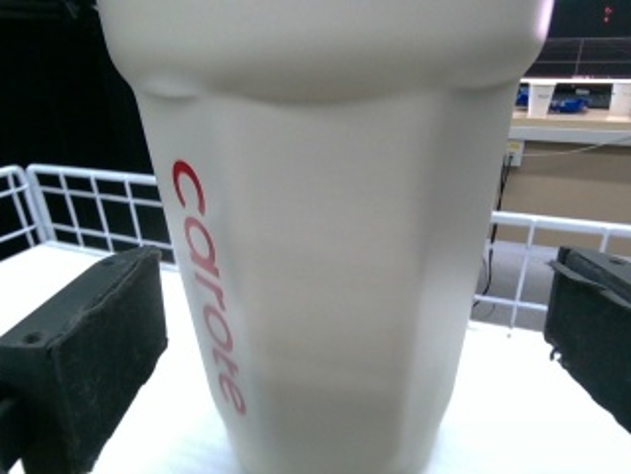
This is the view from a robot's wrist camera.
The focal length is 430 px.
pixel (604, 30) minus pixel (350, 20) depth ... 1330 millimeters.
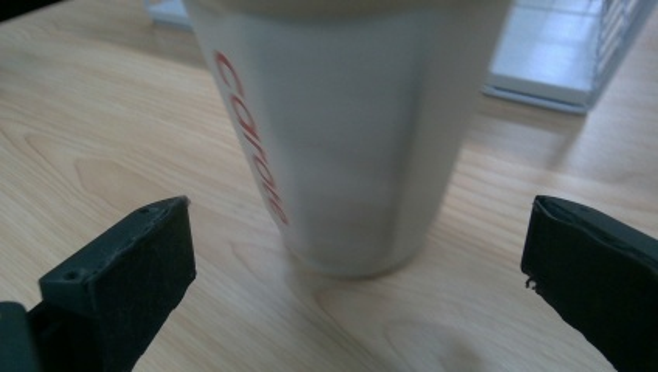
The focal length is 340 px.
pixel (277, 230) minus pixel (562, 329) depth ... 46 millimeters.
